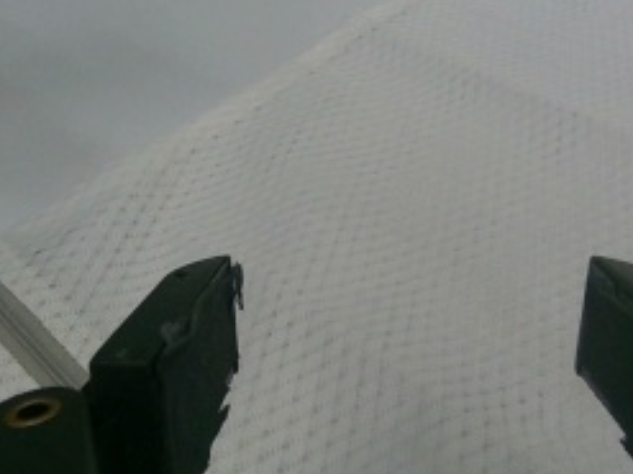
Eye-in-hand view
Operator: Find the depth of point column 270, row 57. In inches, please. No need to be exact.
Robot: Approximately 12 inches
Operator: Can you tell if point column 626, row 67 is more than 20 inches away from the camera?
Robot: No
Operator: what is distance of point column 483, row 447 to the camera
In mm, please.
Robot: Approximately 162 millimetres
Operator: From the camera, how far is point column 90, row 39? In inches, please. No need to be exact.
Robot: Approximately 13 inches
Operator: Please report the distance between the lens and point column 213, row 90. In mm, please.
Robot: Approximately 290 millimetres
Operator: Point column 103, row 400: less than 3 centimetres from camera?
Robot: No
